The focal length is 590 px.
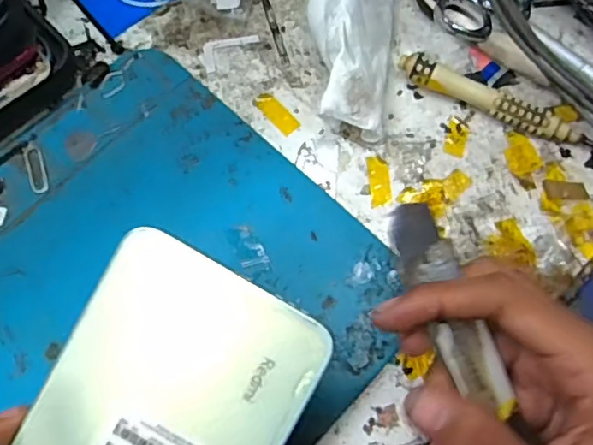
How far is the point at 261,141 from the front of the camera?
28.8cm

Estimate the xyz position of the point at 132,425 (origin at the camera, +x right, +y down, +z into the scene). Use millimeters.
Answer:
(-52, 65, 195)

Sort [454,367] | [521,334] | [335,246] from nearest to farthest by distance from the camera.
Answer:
[521,334]
[454,367]
[335,246]

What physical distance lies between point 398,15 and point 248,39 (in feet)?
0.27

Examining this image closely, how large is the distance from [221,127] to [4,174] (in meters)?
0.10

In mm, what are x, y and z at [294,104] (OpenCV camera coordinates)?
(0, -59, 295)

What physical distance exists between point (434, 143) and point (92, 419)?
18.8cm

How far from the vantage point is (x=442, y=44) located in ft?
0.99

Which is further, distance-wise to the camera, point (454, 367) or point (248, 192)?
point (248, 192)

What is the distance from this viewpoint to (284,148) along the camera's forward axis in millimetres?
287

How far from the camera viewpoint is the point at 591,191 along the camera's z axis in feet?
0.89

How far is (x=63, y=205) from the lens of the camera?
0.28 meters

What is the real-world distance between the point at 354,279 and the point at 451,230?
51mm

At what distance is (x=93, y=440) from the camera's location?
19.6 cm

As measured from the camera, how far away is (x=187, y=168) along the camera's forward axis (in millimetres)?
284

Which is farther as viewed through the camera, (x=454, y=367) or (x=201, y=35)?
(x=201, y=35)

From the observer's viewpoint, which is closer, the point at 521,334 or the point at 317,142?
the point at 521,334

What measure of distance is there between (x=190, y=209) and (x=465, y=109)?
0.14m

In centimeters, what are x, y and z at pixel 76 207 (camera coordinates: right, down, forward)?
(-10.1, -0.7, 28.2)

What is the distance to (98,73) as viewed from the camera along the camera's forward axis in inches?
11.99

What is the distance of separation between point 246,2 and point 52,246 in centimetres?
15.7

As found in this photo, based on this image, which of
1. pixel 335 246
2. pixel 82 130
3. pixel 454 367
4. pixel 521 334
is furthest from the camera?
pixel 82 130

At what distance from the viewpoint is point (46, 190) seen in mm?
287
